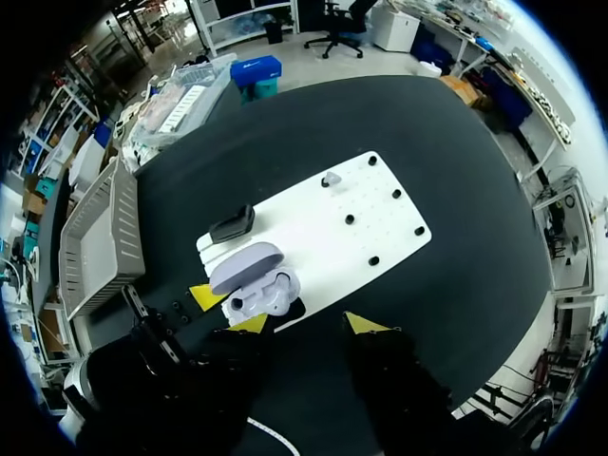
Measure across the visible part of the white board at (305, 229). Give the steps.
Actual span ≈ 15.8 cm
Opposite edges: (283, 191), (344, 296)
Span in pixels = √((344 - 283)² + (296 - 191)²) = 121 px
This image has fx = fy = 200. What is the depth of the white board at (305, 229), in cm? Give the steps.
Distance = focal length × actual span / span in pixels = 200 × 15.8 / 121 = 26.1 cm
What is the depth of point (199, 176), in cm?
29.0
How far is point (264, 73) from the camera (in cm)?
87.8
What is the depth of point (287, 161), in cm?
28.7
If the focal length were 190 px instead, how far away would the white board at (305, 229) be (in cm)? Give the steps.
Distance = focal length × actual span / span in pixels = 190 × 15.8 / 121 = 24.8 cm
